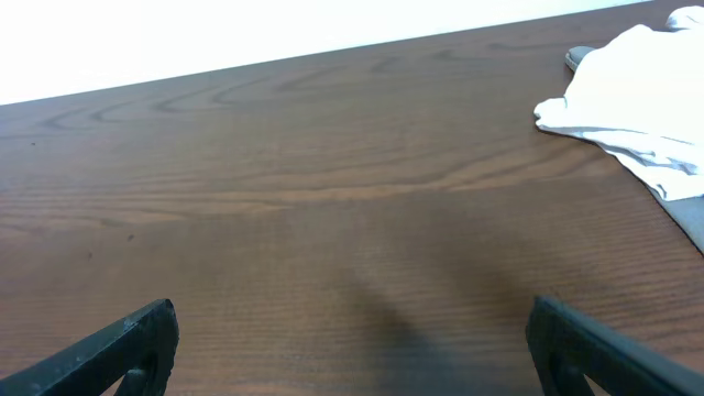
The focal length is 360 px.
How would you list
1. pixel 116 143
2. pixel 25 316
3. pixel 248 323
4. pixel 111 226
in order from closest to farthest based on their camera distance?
pixel 248 323, pixel 25 316, pixel 111 226, pixel 116 143

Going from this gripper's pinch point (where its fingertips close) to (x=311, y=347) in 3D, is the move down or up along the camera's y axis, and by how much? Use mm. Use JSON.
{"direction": "down", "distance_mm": 63}

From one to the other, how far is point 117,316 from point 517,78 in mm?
469

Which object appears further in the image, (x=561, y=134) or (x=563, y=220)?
(x=561, y=134)

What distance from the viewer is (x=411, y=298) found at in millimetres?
245

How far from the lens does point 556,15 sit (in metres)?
0.529

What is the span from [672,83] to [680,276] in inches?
8.42

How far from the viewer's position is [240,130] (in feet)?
1.445

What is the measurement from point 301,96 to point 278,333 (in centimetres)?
32.8

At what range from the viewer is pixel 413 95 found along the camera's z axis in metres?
0.433

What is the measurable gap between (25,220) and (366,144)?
0.377 meters

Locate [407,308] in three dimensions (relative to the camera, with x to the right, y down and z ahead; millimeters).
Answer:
(40, 75, 240)

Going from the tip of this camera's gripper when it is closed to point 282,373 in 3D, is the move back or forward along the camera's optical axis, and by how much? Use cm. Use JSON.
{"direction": "forward", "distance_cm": 12.8}

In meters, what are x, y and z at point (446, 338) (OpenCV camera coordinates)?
(0.061, 0.088, 0.221)

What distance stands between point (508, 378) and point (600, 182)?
0.186 meters

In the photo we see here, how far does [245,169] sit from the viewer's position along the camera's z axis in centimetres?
38.1

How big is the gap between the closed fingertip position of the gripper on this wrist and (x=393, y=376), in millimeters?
139

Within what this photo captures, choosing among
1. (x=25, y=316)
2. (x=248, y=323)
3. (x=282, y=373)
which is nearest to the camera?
(x=282, y=373)

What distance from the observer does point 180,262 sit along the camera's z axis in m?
0.303

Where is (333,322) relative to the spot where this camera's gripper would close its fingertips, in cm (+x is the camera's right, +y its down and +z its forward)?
(-1.0, 5.1, 14.7)

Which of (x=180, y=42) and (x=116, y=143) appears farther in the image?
(x=180, y=42)

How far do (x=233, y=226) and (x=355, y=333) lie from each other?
0.508 feet

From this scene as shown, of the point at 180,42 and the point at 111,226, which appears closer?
the point at 111,226

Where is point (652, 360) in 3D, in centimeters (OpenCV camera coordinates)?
(5.4, 2.9, 6.2)

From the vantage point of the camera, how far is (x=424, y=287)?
9.79 inches

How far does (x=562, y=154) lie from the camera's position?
319mm

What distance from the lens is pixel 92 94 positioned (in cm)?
61.2
